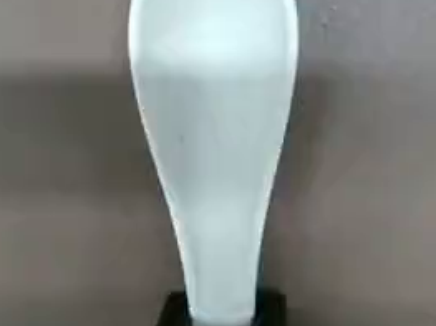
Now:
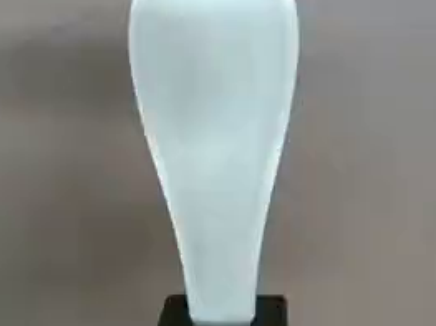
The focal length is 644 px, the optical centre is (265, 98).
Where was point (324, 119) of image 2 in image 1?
[345, 103]
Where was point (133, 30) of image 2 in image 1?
moved
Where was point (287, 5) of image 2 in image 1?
moved
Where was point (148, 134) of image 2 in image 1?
moved
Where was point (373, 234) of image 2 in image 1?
out of view
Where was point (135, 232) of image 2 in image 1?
out of view
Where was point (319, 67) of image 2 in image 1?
[333, 0]
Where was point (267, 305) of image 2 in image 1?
on the gripper
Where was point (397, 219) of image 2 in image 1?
out of view
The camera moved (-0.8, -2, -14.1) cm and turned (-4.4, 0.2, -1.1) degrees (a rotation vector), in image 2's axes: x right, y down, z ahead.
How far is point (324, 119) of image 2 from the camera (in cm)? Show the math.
Match in image 1: (345, 103)
Lens distortion: small
Without the rotation = (345, 103) rotated by (4.4, -0.2, 1.1) degrees = (343, 55)
Parallax in y = 55 - 119 = -64 px
Pixels from centre = 55 - 98 = -43 px
Depth = (focal length * move down - pixels from centre * move ahead) / parallax = (644 * (-2) - (-43) * (-14.1)) / (-64) = (-1288 - 606.3) / (-64) = -1894.3 / (-64) = 29.6 cm
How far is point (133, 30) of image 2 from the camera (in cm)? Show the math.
Match in image 1: it moved, so can't triangulate
Estimated depth: about 14.2 cm
